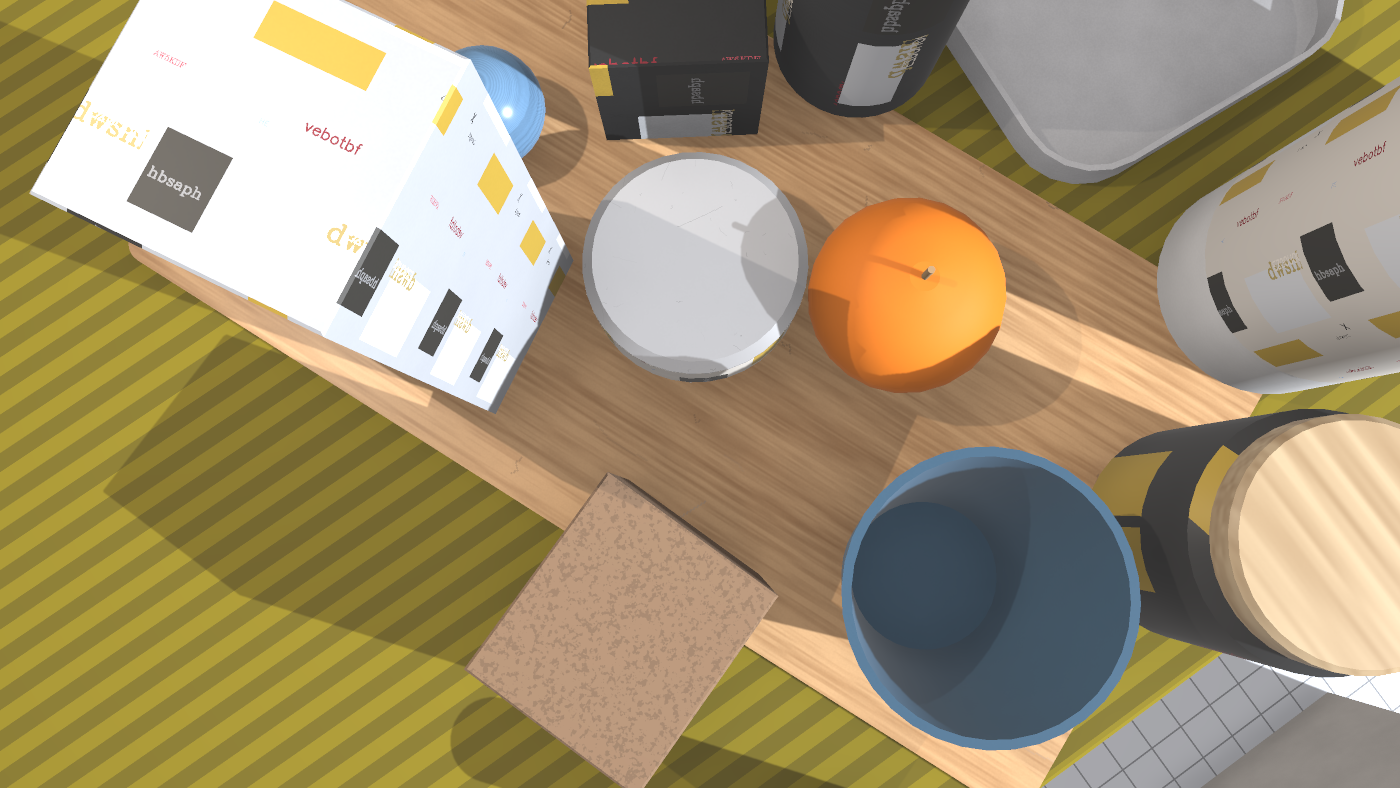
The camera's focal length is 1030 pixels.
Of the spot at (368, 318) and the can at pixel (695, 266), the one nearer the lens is the spot at (368, 318).
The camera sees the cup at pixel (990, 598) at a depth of 16 inches.
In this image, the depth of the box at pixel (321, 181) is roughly 9 inches.
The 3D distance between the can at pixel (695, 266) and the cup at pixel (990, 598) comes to 7 inches.
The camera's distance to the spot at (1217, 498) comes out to 12 inches.
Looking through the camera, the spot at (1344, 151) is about 12 inches away.
